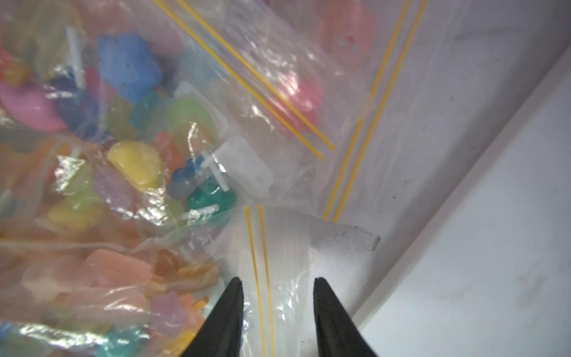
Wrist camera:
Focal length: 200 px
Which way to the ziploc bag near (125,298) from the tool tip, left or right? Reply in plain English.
The side of the gripper that the ziploc bag near (125,298) is on is the left.
